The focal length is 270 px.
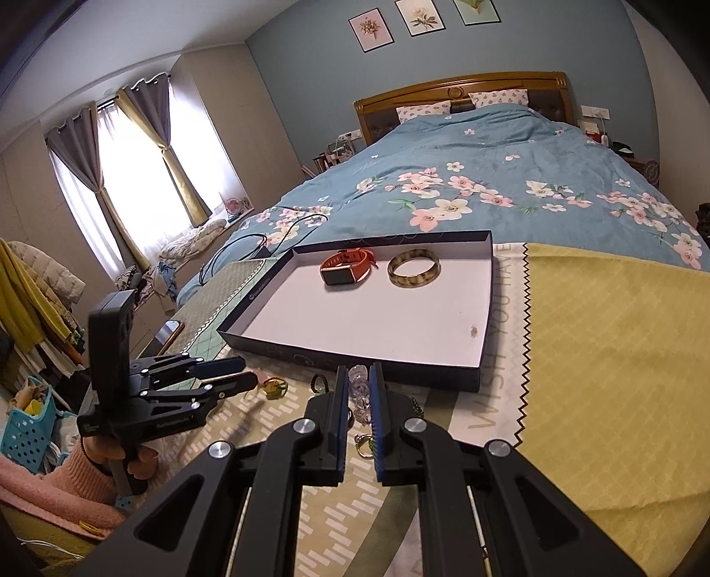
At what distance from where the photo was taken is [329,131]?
2.328 m

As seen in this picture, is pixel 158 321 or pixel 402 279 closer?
pixel 402 279

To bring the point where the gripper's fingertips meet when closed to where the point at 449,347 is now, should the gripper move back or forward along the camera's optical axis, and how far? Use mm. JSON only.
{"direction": "forward", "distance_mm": 91}

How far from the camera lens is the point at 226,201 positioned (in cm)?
241.8

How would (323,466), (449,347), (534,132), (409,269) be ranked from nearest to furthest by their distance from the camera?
(323,466) < (449,347) < (409,269) < (534,132)

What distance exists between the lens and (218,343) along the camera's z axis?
0.347 meters

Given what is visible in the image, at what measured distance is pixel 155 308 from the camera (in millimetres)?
1699

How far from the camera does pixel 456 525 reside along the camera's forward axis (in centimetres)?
3.8

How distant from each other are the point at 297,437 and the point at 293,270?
1.247 feet

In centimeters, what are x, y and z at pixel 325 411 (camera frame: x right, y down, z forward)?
(-1.0, 3.5, 8.7)

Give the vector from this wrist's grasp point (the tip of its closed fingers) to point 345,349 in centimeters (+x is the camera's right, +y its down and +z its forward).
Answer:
(-1.2, 0.3, 13.1)

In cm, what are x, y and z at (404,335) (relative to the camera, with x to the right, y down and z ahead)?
(4.4, 2.6, 24.8)

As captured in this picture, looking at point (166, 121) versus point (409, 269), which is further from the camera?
point (166, 121)

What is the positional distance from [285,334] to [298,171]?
2.973m

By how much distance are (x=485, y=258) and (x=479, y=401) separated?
7.06 inches

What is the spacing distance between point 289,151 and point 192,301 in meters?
2.754

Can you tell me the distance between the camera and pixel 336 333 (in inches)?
11.07

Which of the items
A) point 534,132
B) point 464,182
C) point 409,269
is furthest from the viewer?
point 534,132

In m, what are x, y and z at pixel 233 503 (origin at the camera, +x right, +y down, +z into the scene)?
(-0.032, 0.050, 0.051)

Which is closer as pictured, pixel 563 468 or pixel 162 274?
pixel 563 468

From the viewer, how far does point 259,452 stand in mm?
66

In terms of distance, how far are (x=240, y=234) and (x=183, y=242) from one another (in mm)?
1331

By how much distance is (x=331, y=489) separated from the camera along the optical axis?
0.160 meters

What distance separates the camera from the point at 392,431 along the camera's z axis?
7.3 cm

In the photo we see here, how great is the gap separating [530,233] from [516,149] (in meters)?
0.804

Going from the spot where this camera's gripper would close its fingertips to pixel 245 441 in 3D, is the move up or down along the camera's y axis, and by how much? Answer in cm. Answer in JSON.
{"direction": "down", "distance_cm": 8.5}

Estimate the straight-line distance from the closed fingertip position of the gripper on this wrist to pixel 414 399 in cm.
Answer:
8.4
